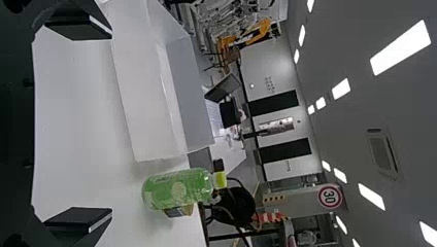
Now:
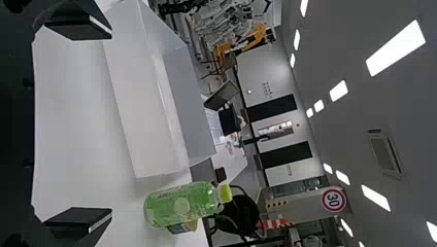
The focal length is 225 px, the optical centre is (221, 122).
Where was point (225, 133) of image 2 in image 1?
[225, 125]
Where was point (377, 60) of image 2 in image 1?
[381, 60]
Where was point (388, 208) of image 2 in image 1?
[382, 207]
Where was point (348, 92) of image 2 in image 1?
[351, 90]
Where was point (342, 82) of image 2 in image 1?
[345, 80]
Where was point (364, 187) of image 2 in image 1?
[361, 186]
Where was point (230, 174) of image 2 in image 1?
[228, 166]
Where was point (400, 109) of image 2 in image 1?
[401, 110]
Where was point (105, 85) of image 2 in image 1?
[109, 72]
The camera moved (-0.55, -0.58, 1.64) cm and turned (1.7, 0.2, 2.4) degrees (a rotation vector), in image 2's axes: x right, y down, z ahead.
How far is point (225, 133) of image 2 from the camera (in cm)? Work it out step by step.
Same point in image 1: (225, 125)
Lens distortion: small
Corrected for the turn = (225, 125) rotated by (-1.7, -0.2, -2.4) degrees = (224, 132)
Disparity in x = 224 − 225 = -1 px, too small to triangulate
Estimated depth ≈ 167.8 cm
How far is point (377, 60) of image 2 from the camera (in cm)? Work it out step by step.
Same point in image 1: (381, 60)
Lens distortion: small
Corrected for the turn = (381, 60) rotated by (-1.7, -0.2, -2.4) degrees = (376, 61)
Disparity in x = 376 − 377 = -1 px, too small to triangulate
Estimated depth ≈ 305.0 cm
